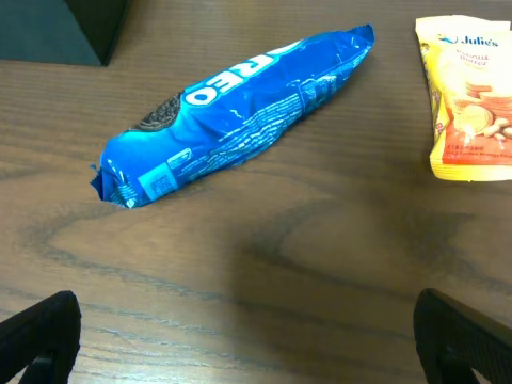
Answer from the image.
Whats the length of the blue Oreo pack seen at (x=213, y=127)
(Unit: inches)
7 inches.
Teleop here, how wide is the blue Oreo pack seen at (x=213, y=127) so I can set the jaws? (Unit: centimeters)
5 centimeters.
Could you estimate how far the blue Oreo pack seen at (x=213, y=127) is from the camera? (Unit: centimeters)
19 centimeters.
